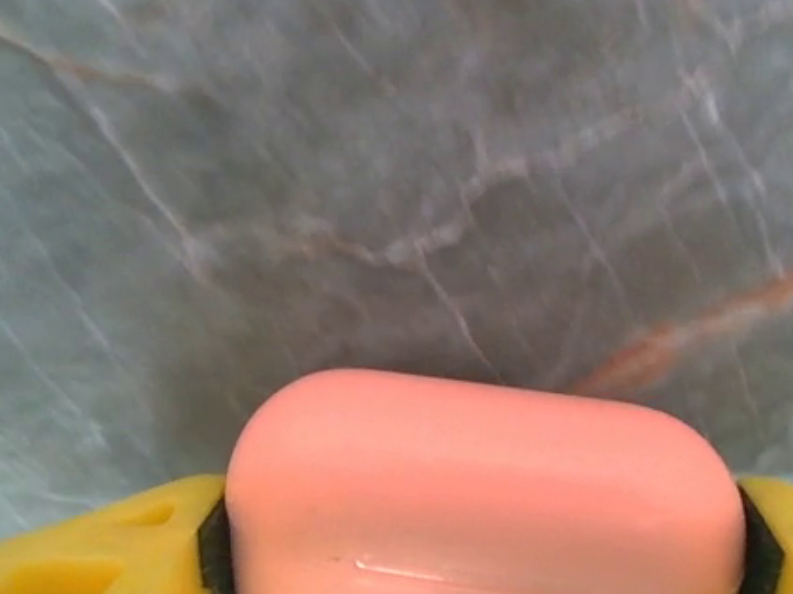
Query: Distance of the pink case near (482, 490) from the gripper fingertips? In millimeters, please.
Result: 18 millimeters.
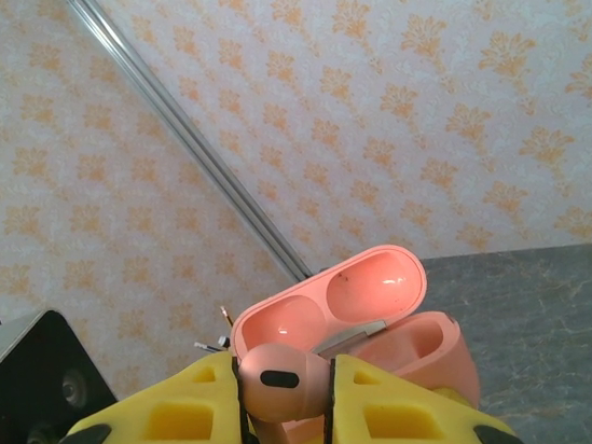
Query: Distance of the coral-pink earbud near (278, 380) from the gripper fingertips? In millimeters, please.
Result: 13 millimeters.
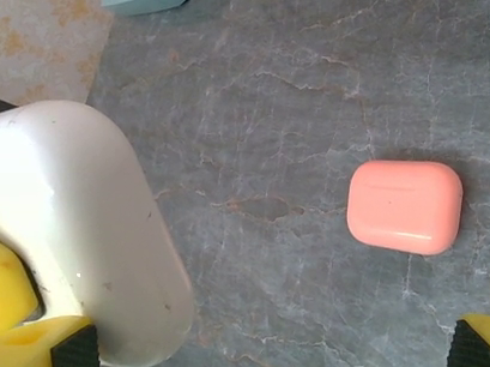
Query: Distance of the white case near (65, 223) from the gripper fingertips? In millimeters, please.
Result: 45 millimeters.
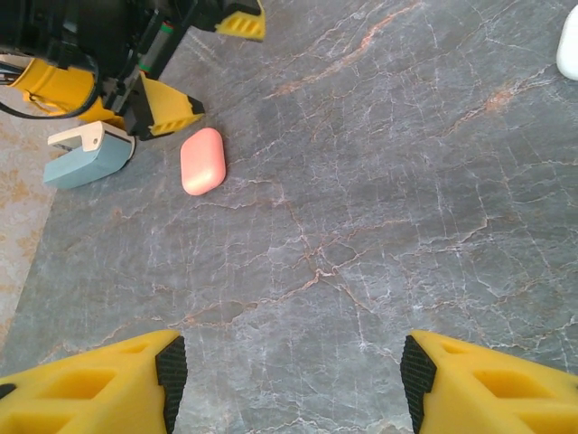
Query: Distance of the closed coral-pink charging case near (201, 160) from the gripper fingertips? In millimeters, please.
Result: 245 millimeters.
